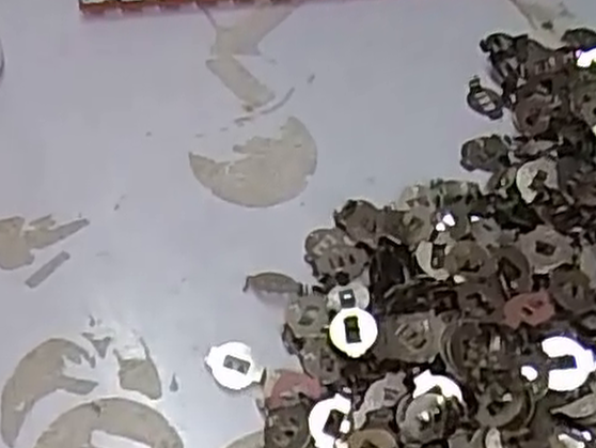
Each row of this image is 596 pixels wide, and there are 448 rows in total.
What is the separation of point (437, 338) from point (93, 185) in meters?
0.15

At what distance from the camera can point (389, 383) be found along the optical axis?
11.67 inches

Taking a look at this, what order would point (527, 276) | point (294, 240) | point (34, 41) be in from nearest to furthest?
point (527, 276), point (294, 240), point (34, 41)

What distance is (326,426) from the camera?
29.9 cm

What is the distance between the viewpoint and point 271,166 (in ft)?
1.19

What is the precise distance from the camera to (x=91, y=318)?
1.043 ft

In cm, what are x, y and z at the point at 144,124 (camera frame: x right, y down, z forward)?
(-6.7, -4.3, 36.5)

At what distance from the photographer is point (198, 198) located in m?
0.35

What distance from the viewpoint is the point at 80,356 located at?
31.0 cm

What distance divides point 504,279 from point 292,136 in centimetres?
11.2

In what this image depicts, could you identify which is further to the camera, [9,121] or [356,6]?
[356,6]

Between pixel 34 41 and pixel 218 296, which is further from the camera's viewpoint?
pixel 34 41

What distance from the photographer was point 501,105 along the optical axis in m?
0.39

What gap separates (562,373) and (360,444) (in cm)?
7.0

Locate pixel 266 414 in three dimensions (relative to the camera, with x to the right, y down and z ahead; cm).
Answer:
(-1.1, 6.7, 30.5)

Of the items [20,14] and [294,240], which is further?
[20,14]

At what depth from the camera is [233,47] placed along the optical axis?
39.3 centimetres

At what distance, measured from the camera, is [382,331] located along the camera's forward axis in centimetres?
31.0

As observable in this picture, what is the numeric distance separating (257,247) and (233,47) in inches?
4.17

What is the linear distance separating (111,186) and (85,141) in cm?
2.8

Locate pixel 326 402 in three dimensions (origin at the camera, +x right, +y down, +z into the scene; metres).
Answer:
(0.010, 0.062, 0.302)

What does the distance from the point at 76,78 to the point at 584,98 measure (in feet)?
0.75

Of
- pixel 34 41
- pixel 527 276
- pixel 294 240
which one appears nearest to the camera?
pixel 527 276
